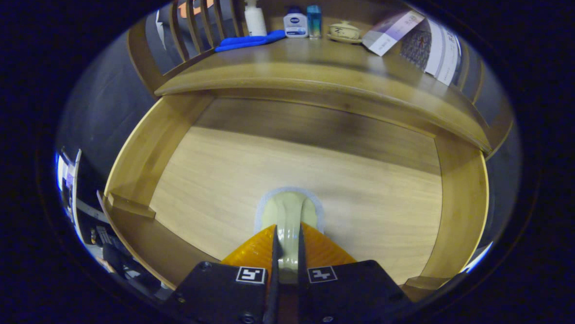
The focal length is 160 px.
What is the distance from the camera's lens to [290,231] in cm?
12.4

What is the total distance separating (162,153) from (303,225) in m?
0.271

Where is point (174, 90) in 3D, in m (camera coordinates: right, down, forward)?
(-0.173, -0.126, 0.166)

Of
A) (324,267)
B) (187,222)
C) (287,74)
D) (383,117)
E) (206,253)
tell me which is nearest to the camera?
(324,267)

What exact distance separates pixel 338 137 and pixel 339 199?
0.111 m

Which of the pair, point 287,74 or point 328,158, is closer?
point 287,74

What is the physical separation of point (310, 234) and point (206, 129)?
0.886 feet

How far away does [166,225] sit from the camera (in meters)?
0.175

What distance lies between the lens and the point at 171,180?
215 mm

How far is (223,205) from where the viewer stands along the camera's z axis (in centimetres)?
19.3

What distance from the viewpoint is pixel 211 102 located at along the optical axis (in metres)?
0.306

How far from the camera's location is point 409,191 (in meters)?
0.180

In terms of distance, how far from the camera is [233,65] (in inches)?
6.70

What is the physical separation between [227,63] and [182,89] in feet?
0.268

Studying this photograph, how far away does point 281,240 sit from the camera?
0.116 metres

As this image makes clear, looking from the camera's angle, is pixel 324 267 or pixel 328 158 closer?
pixel 324 267

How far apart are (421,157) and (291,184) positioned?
0.241m

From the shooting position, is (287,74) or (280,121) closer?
(287,74)

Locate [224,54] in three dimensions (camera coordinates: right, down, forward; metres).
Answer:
(-0.134, -0.262, 0.230)

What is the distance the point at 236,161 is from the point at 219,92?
0.667 ft

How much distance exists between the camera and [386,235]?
0.156 metres

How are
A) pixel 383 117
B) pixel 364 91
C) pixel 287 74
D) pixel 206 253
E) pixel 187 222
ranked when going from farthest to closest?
pixel 383 117 → pixel 187 222 → pixel 206 253 → pixel 287 74 → pixel 364 91

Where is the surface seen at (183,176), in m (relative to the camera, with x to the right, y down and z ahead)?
(-0.174, 0.027, 0.218)
